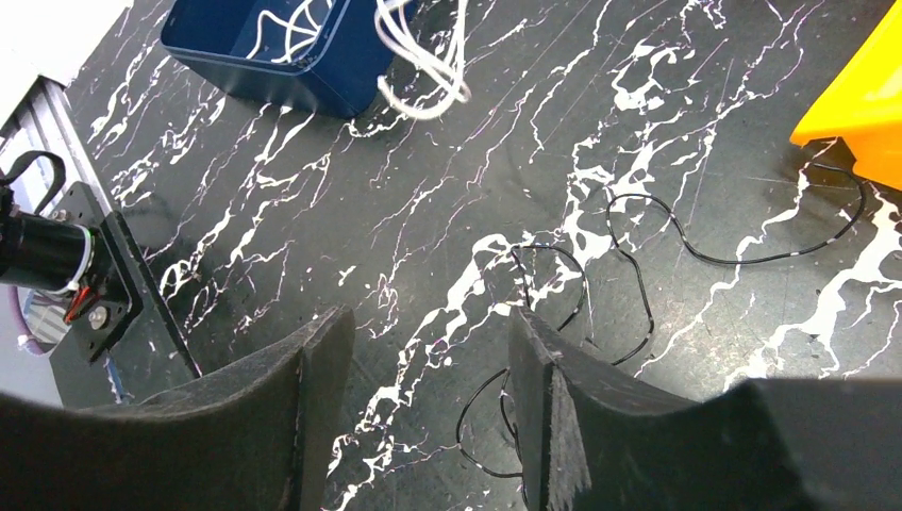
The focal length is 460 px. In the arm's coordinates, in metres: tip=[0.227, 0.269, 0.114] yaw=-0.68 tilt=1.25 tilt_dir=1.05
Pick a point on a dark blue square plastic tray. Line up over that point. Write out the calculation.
Dark blue square plastic tray: at (323, 84)
Where the gripper would land: (520, 353)
Error right in the image ≈ -0.105 m
Error up in the image ≈ 0.173 m
Image right, in the arm's axes = (cos(yaw), sin(yaw)) = (cos(-0.68), sin(-0.68)) = (0.778, -0.629)
Image up, in the arm's axes = (-sin(yaw), cos(yaw)) = (0.629, 0.778)
Move = error right * image right + error up * image up = -0.105 * (0.778, -0.629) + 0.173 * (0.629, 0.778) = (0.027, 0.201) m
Target = tip + move = (0.227, 0.269) + (0.027, 0.201) = (0.254, 0.470) m
Distance to move = sqrt(0.027^2 + 0.201^2) = 0.203 m
Lined up before moving (within 0.02 m)? 0.203 >= 0.02, so no
